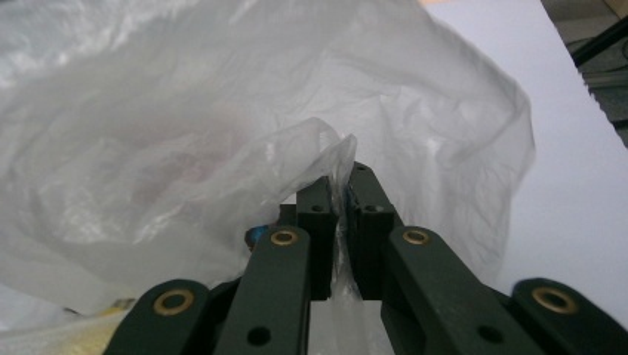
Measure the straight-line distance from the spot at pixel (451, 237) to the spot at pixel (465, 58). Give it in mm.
151 mm.
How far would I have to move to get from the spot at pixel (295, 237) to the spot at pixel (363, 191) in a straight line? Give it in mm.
25 mm.
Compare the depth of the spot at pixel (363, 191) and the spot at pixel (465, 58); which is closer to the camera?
The spot at pixel (363, 191).
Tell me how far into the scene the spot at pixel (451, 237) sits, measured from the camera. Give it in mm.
143 mm.
